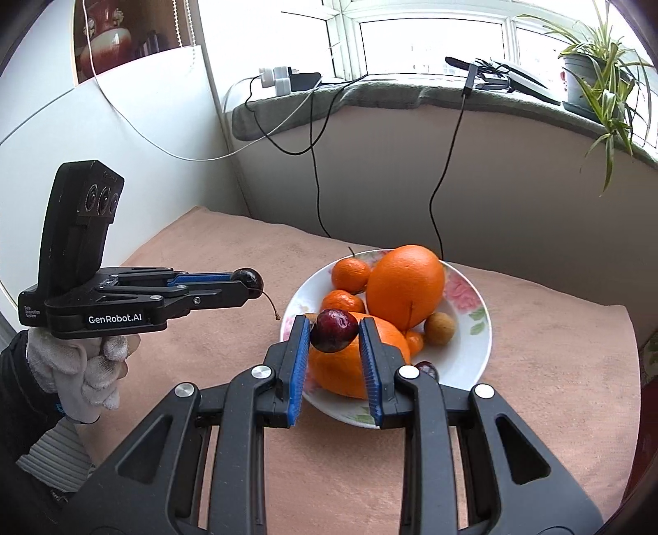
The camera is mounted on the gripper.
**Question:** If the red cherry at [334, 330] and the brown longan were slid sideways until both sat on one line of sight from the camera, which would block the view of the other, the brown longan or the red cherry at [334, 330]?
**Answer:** The red cherry.

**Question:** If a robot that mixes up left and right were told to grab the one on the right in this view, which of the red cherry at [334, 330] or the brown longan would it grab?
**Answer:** The red cherry.

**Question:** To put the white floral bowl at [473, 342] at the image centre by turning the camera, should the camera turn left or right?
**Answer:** Right.

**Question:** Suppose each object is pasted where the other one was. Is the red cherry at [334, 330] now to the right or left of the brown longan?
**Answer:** Right.

